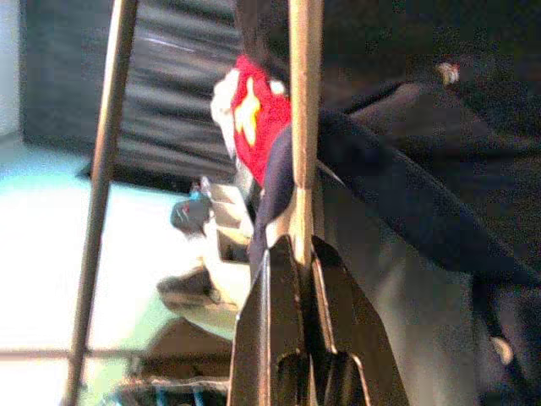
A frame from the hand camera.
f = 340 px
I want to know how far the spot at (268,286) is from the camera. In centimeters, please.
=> It's roughly 7.5 centimeters from the lens.
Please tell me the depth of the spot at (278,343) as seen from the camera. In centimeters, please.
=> It's roughly 6.3 centimeters from the lens.
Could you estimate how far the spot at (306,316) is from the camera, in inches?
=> Its depth is about 3.1 inches.
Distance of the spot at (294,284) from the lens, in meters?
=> I'd estimate 0.077 meters.
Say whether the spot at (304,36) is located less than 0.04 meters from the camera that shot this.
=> No
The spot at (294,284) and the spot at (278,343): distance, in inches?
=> It comes to 0.6 inches.
